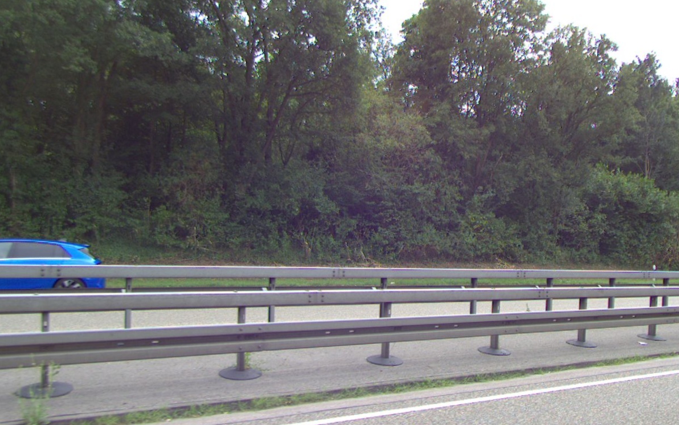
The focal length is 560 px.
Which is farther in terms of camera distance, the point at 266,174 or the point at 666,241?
the point at 666,241

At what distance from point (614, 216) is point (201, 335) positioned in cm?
3648

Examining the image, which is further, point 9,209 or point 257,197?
point 257,197

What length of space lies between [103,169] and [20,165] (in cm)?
291

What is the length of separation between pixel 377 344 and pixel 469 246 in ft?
77.2

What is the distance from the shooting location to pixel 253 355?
7077 mm

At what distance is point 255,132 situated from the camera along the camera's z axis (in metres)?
26.0

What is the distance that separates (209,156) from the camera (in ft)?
79.9

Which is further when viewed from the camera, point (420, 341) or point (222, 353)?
point (420, 341)

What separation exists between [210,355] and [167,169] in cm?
1943

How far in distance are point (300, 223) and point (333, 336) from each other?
1977cm

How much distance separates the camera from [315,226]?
90.0 feet

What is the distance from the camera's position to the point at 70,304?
18.6 ft

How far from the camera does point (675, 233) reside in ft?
134

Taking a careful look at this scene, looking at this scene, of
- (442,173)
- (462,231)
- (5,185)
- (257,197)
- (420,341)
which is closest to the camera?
(420,341)

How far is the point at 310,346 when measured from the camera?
772 centimetres

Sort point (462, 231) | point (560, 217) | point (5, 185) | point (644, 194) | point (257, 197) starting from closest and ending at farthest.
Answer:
point (5, 185) < point (257, 197) < point (462, 231) < point (560, 217) < point (644, 194)

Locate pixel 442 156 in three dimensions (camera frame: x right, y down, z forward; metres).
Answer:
(6.00, -3.09, 32.60)

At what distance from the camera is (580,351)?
8373 mm

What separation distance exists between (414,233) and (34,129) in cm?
1781

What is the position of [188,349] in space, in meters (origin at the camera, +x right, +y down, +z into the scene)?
(-1.61, 1.40, 5.98)

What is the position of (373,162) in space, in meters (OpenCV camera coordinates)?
(1.76, -2.36, 28.42)

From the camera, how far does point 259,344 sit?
6.33 metres
